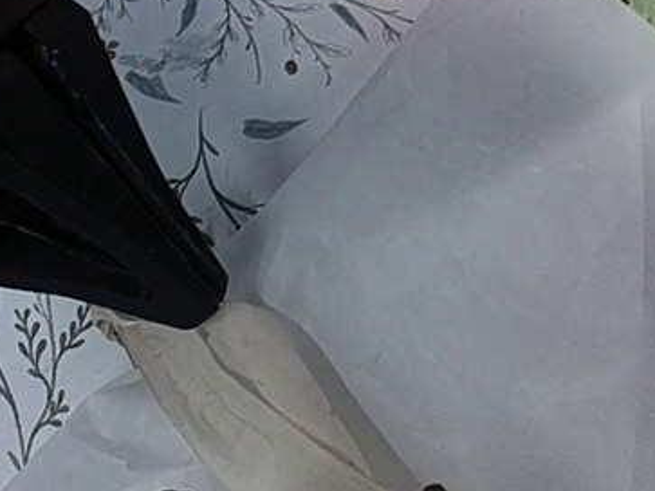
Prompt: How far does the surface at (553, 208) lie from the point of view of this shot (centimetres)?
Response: 14.3

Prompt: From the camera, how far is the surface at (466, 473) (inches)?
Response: 5.8

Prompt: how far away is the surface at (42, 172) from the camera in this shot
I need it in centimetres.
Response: 10.5

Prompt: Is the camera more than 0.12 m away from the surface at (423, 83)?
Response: Yes.

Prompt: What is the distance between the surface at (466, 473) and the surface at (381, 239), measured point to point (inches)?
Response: 2.5

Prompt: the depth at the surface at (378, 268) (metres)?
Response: 0.157

